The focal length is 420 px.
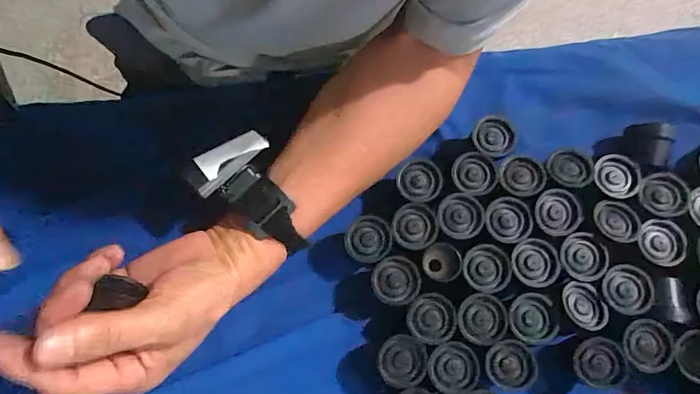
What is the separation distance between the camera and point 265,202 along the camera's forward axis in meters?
0.298

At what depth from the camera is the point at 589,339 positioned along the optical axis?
302 mm

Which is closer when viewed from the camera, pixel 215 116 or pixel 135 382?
pixel 135 382

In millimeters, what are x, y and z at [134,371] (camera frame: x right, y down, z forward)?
(-124, 100, 243)

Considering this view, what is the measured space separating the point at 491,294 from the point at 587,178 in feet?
0.396

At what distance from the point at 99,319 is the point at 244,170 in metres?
0.140

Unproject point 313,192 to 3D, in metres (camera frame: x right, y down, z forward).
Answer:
(-0.027, -0.003, 0.306)

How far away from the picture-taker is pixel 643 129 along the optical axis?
36.2 cm

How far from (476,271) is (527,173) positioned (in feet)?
0.291

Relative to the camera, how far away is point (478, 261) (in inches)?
12.53

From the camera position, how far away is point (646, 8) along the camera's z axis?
127.2 centimetres

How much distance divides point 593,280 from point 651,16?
1.328 metres

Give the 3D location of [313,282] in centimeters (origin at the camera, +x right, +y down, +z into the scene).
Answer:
(-2.9, 6.9, 34.1)

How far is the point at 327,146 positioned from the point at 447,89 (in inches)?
3.97

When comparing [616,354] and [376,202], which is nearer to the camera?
[616,354]

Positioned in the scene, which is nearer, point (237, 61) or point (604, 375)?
point (604, 375)

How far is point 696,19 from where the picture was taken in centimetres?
122.0

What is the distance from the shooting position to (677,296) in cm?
30.9

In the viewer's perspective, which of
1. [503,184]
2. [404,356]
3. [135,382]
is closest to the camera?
[135,382]

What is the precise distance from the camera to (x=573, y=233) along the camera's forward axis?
12.64 inches

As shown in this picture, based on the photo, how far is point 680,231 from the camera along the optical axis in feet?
1.055

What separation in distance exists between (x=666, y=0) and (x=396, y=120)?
1399 mm

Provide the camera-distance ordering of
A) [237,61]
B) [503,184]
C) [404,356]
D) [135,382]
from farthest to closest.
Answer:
[237,61], [503,184], [404,356], [135,382]
